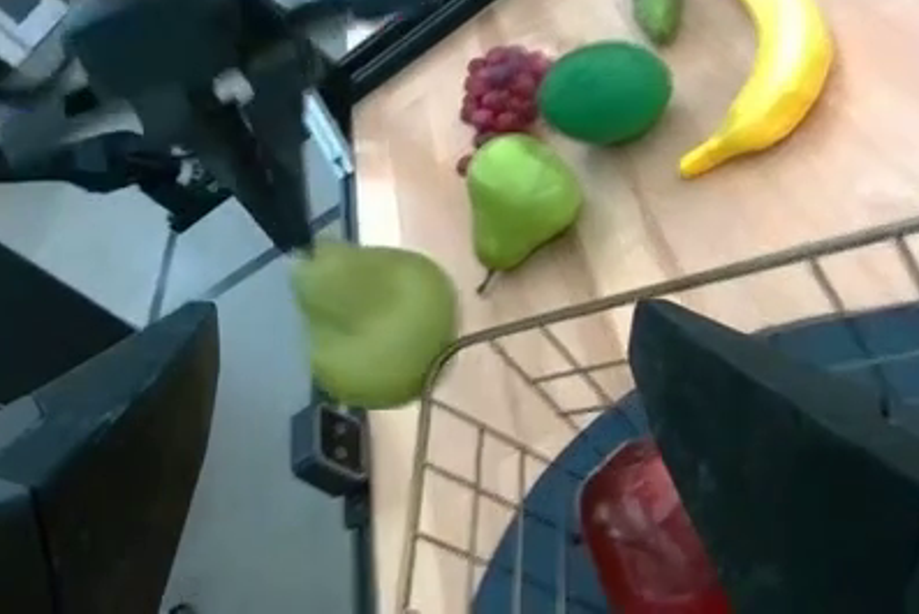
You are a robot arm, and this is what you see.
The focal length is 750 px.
Q: A lid slides in horizontally and hides the banana only after hiding the green pear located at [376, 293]. From which side of the image does it enter: left or right?
A: left
Q: If a robot asked for the leftmost of the dark green fruit located at [607, 84] and the green pear picked the dark green fruit located at [607, 84], did it make a mistake?
A: yes
Q: To wedge a folded napkin into the gap between the dark green fruit located at [607, 84] and the banana, which side of the banana should it go against, from the camera's view: left or right?
A: left
